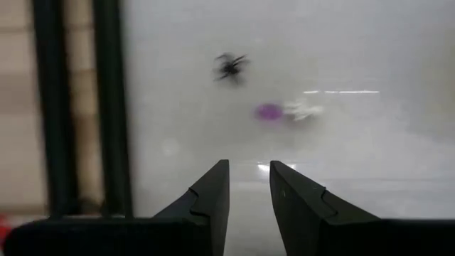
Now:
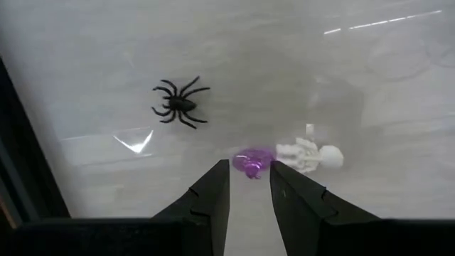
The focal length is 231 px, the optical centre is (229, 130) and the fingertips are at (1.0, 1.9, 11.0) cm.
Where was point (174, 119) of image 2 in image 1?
[224, 78]
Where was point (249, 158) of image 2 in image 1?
[265, 109]
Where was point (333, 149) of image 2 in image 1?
[320, 108]
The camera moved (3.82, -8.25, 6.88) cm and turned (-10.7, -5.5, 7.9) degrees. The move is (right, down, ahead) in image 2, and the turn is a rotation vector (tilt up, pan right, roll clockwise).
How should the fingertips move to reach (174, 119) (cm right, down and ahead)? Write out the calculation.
Same point in image 1: (224, 78)
Lens distortion: small
With the camera's turn undone = (224, 78) rotated by (10.7, 5.5, -7.9) degrees = (236, 30)
Shift in y = 30 - 119 = -89 px
Pixels from centre = 30 - 130 = -100 px
Depth = (focal length * move down - pixels from centre * move ahead) / shift = (231 * (-8.25) - (-100) * 6.88) / (-89) = (-1905.75 - (-688)) / (-89) = -1217.75 / (-89) = 13.7 cm
Right of the camera = (x - centre x) * depth / focal length = (174 - 229) * 13.7 / 231 = -3.3 cm
Down from the camera = (y - centre y) * depth / focal length = (119 - 130) * 13.7 / 231 = -0.7 cm
From the fingertips = (right, down, depth) - fingertips = (-3.3, -0.7, 13.7) - (1.0, 1.9, 11.0) = (-4.3, -2.6, 2.7) cm
If I closed now, would that point be between the fingertips? no
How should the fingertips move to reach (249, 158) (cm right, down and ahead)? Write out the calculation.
Same point in image 1: (265, 109)
Lens distortion: small
With the camera's turn undone = (265, 109) rotated by (10.7, 5.5, -7.9) degrees = (283, 57)
Shift in y = 57 - 158 = -101 px
Pixels from centre = 57 - 130 = -73 px
Depth = (focal length * move down - pixels from centre * move ahead) / shift = (231 * (-8.25) - (-73) * 6.88) / (-101) = (-1905.75 - (-502.24)) / (-101) = -1403.51 / (-101) = 13.9 cm
Right of the camera = (x - centre x) * depth / focal length = (249 - 229) * 13.9 / 231 = 1.2 cm
Down from the camera = (y - centre y) * depth / focal length = (158 - 130) * 13.9 / 231 = 1.7 cm
From the fingertips = (right, down, depth) - fingertips = (1.2, 1.7, 13.9) - (1.0, 1.9, 11.0) = (0.2, -0.2, 2.9) cm
If I closed now, would that point be between the fingertips? no
